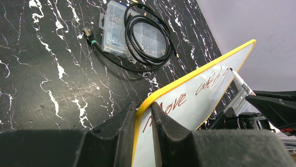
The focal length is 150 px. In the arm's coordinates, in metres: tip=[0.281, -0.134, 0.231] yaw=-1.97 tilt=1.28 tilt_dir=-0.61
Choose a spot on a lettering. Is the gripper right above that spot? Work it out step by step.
Lettering: at (178, 100)
Spot straight below the gripper: (142, 102)
Offset right in the image ≈ 0.063 m
Offset up in the image ≈ 0.013 m
Image right, in the arm's axes = (cos(yaw), sin(yaw)) = (cos(-1.97), sin(-1.97)) = (-0.389, -0.921)
Image up, in the arm's axes = (-sin(yaw), cos(yaw)) = (0.921, -0.389)
Move = offset right * image right + offset up * image up = 0.063 * (-0.389, -0.921) + 0.013 * (0.921, -0.389) = (-0.013, -0.063) m
Goal = tip + move = (0.281, -0.134) + (-0.013, -0.063) = (0.268, -0.197) m
Distance to move = sqrt((-0.013)^2 + (-0.063)^2) = 0.064 m
Lined up (within 0.02 m)? 0.064 >= 0.02, so no
